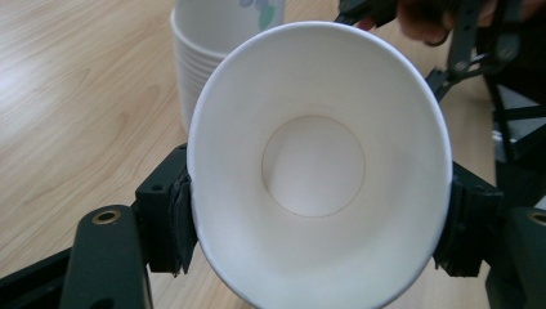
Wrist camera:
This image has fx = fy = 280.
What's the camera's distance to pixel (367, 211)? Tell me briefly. The camera is 10.1 centimetres from pixel (367, 211).
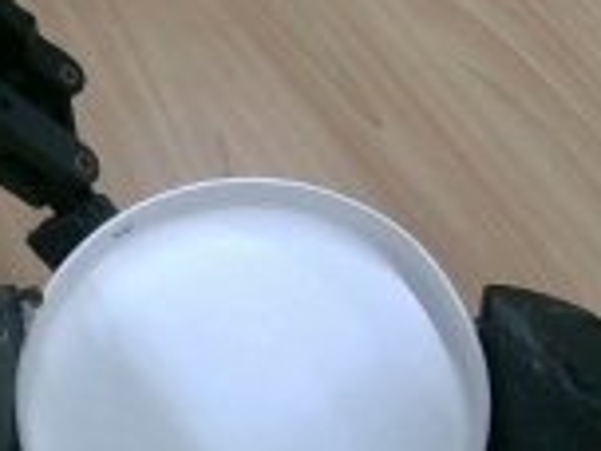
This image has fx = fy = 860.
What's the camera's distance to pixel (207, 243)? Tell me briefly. The camera is 10.1 centimetres from pixel (207, 243).
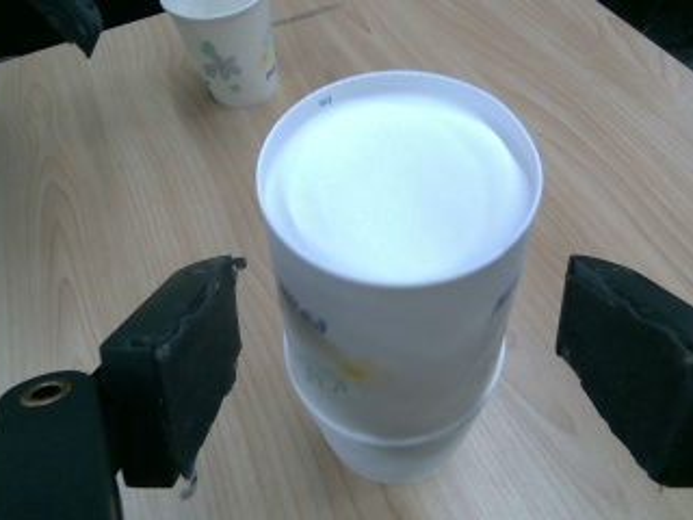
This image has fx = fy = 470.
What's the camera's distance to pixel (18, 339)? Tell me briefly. The camera is 27.9 centimetres from pixel (18, 339).
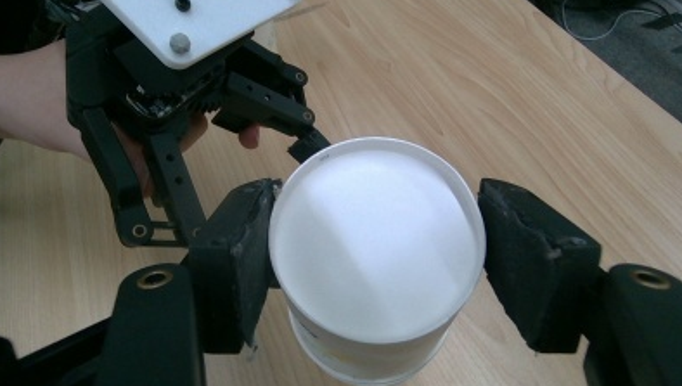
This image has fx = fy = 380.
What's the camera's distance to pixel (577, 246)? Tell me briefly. The camera is 6.7 centimetres from pixel (577, 246).
